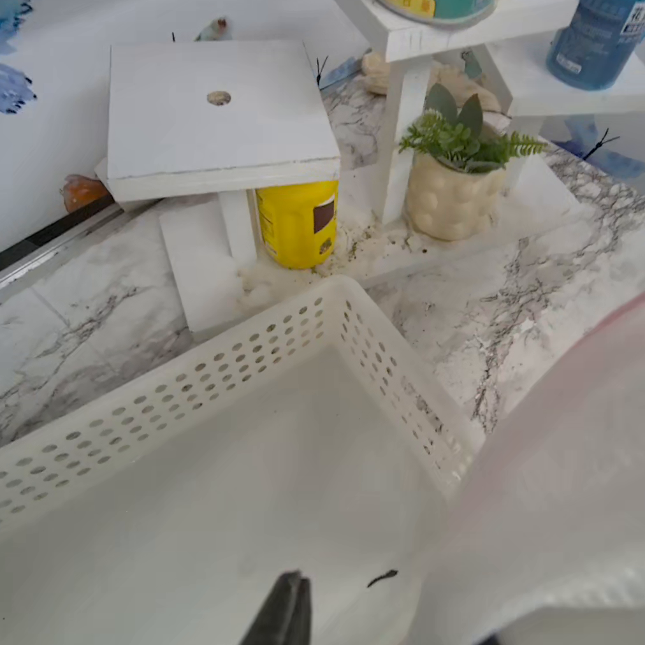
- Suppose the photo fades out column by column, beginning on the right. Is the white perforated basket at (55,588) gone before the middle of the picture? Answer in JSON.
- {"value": "no"}
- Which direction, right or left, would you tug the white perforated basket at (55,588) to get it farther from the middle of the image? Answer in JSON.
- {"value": "left"}
